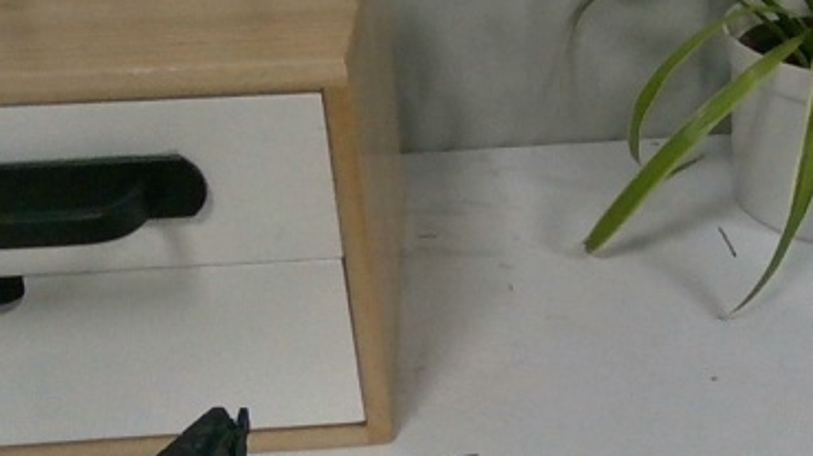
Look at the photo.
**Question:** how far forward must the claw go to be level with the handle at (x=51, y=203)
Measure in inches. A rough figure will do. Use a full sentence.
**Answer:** Measured along the approach axis, the fingertips are short of the handle at (x=51, y=203) by 9 in.

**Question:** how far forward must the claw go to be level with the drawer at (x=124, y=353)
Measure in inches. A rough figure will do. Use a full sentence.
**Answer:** Measured along the approach axis, the fingertips are short of the drawer at (x=124, y=353) by 10 in.

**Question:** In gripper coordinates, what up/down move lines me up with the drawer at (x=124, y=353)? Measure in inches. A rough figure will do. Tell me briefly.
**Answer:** Shift 8 in down.

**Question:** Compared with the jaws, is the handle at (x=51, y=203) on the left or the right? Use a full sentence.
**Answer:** Horizontally, the handle at (x=51, y=203) is offset from the gripper to the left.

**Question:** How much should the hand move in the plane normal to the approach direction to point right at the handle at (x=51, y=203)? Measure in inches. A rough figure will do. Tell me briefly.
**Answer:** It's 7 in left and 4 in down.

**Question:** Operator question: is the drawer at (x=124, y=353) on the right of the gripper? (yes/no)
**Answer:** No.

